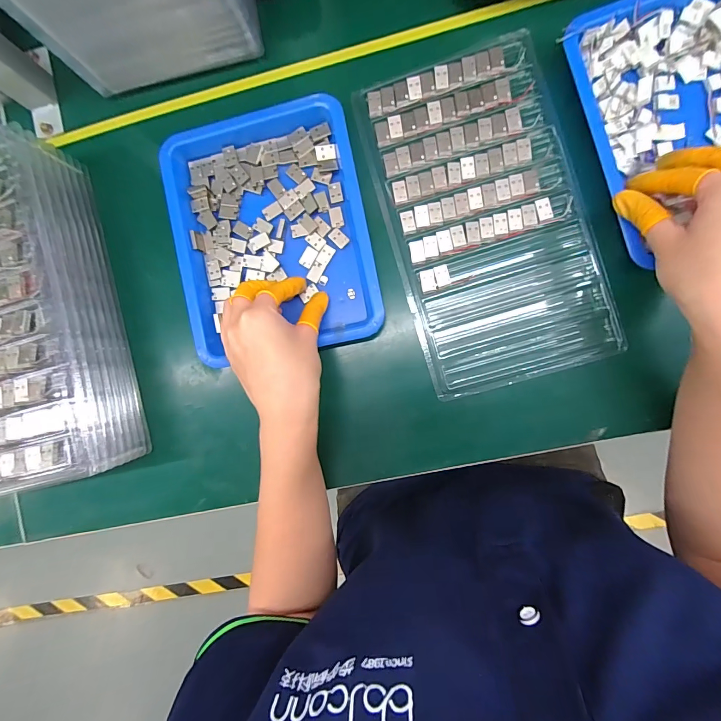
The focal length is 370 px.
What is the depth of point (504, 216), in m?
0.319
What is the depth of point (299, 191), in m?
0.318
